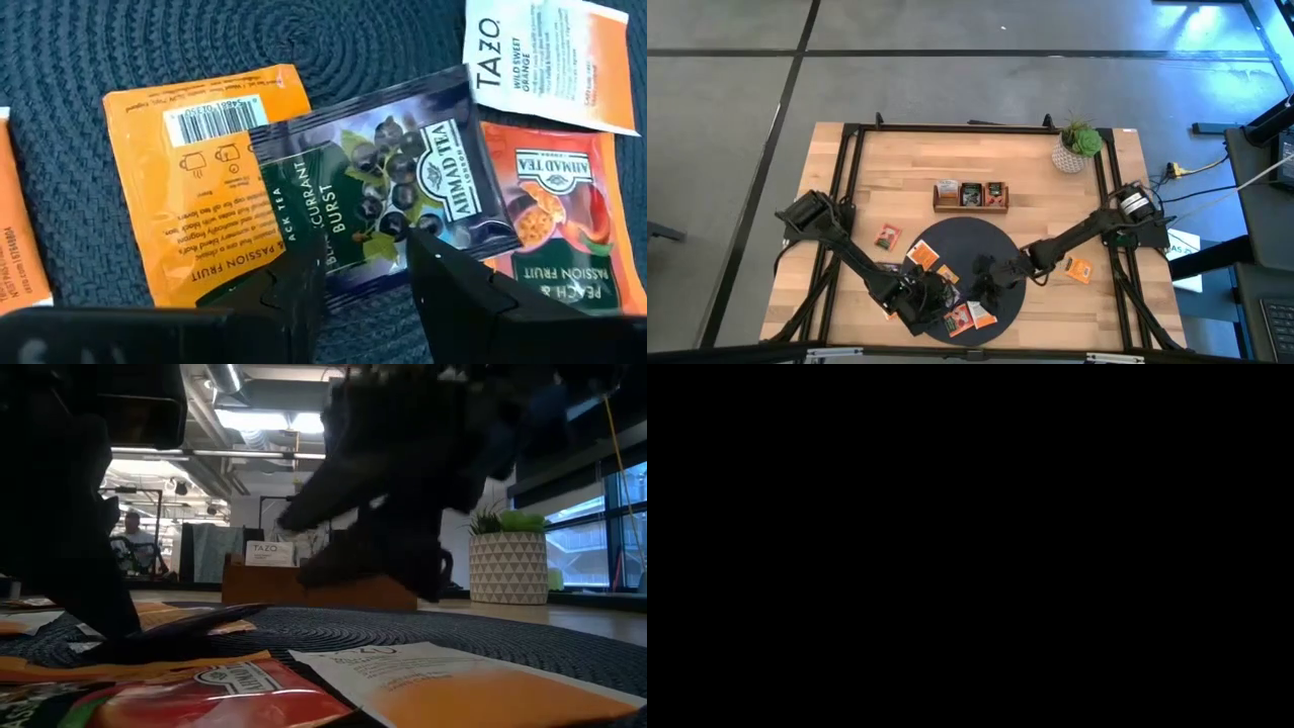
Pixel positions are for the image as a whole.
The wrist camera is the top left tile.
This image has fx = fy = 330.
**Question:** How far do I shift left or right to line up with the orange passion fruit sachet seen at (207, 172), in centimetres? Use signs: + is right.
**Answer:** -5.1

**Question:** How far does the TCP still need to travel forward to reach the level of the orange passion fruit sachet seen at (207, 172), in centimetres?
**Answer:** 1.0

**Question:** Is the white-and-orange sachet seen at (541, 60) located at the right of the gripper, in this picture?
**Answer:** yes

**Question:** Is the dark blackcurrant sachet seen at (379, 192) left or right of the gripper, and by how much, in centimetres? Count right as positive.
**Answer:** 0.9

